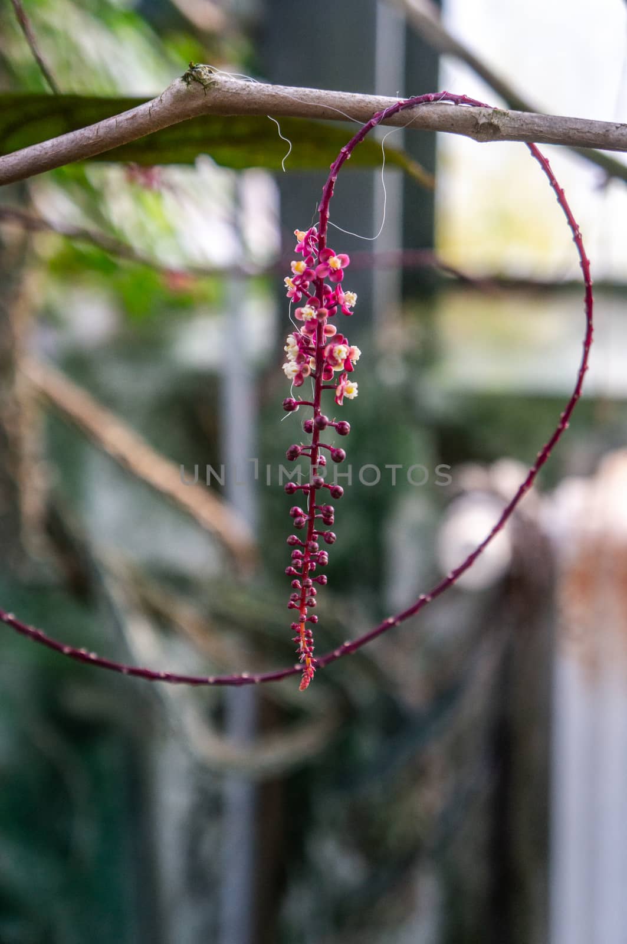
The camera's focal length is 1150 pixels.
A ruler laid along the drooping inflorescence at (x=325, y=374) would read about 11.0 cm.
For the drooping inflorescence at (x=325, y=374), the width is 1.6 cm.
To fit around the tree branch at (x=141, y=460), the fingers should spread 1.9 cm.
